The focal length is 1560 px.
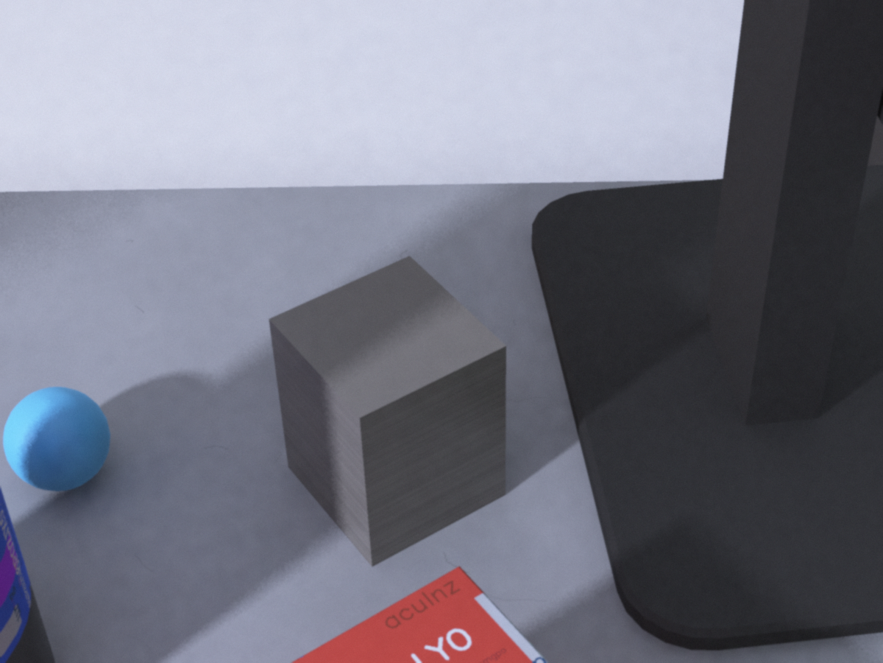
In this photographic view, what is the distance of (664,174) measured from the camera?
220.5 centimetres

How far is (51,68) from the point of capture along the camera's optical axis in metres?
2.450

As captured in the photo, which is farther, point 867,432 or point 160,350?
point 160,350

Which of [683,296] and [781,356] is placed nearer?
[781,356]

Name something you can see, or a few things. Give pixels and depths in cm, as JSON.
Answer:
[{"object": "ball", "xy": [57, 438], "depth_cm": 50.0}]

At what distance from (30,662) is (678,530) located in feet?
0.653

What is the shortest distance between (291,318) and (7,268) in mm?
178

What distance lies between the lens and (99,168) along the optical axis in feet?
7.380

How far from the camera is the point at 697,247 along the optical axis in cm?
59.4

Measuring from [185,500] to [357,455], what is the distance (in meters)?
0.083

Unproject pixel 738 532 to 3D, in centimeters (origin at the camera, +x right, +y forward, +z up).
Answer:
(9.3, 49.0, -6.3)

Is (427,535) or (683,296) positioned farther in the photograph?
(683,296)

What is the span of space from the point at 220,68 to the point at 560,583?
2.043 metres

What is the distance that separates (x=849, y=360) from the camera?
546 millimetres

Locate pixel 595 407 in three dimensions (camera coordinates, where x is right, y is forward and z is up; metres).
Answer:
(0.052, 0.532, -0.026)

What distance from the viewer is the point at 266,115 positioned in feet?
7.673

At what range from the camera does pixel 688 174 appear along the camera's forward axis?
2205mm

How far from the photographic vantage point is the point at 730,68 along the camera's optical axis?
2403 mm
